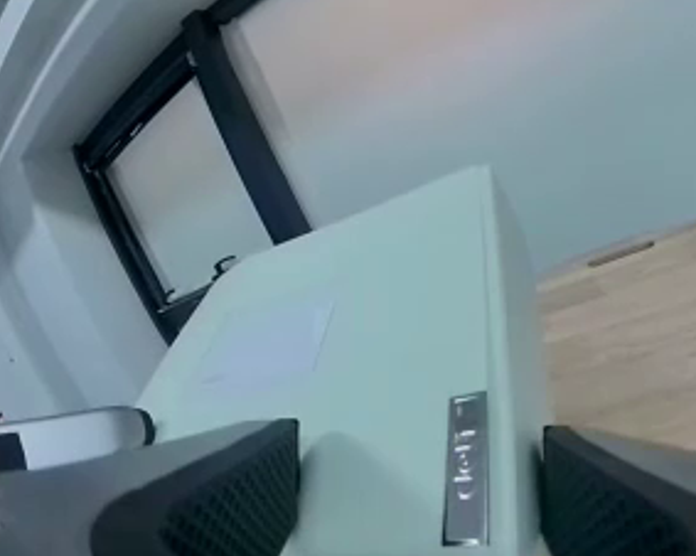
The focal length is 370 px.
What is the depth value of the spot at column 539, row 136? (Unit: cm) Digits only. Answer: 81.8
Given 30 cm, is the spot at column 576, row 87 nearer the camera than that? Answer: no
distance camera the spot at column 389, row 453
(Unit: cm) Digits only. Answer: 9.5
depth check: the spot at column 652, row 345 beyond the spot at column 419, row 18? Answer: no
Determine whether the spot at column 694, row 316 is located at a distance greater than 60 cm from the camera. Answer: no
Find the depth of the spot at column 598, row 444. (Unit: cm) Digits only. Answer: 6.4
